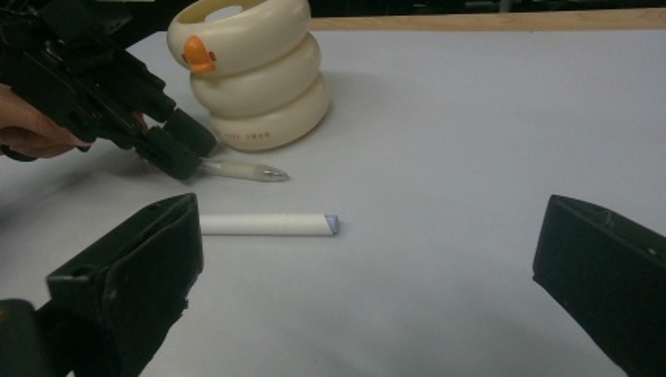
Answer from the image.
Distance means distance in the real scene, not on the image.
Between the spot at (332, 175) and the spot at (291, 115), the distance is 5.5 centimetres.
Looking through the camera, the spot at (332, 175) is about 23.6 centimetres away.
Judging by eye, the spot at (522, 52) is 29.3 centimetres from the camera.
Relative to the camera, the spot at (291, 115) sits at a depth of 24.9 centimetres.
The spot at (259, 250) is at a depth of 20.3 centimetres.
The camera sees the spot at (424, 286) at a depth of 16.5 centimetres.
